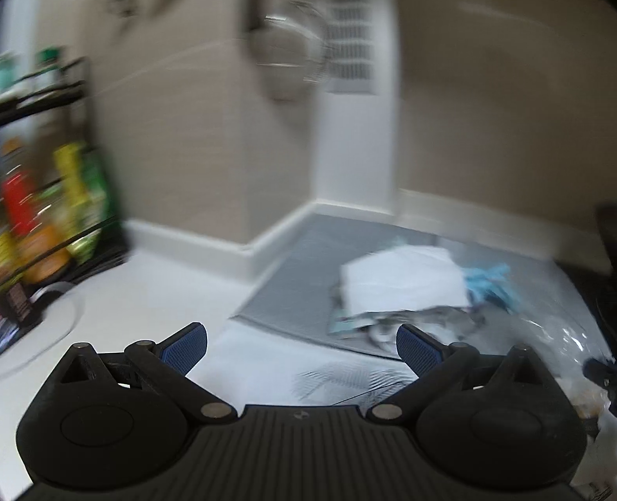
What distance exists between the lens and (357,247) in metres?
0.466

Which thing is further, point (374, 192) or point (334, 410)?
point (374, 192)

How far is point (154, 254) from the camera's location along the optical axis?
0.491 metres

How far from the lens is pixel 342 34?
15.65 inches

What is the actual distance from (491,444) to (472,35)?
671 mm

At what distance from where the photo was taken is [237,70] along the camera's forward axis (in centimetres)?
29.2

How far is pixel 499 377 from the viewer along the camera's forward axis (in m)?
0.066

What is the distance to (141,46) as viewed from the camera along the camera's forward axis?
308 mm

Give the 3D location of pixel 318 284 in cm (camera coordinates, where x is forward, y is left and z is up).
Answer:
(38.8, -1.3, -4.5)

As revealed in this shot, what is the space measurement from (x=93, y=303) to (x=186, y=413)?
0.443 m

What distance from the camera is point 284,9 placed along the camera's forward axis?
0.283 m

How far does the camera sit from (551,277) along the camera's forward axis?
15.01 inches

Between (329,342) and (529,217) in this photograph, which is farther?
(529,217)

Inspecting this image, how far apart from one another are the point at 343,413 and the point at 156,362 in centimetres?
6.0

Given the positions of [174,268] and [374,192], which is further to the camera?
[374,192]

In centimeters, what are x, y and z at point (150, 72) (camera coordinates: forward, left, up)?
(32.4, 23.2, 26.5)

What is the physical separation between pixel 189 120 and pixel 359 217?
0.342 m

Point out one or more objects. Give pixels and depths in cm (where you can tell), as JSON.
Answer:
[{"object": "white paper", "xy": [404, 280], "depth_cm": 31.0}, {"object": "clear bag", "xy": [565, 335]}]
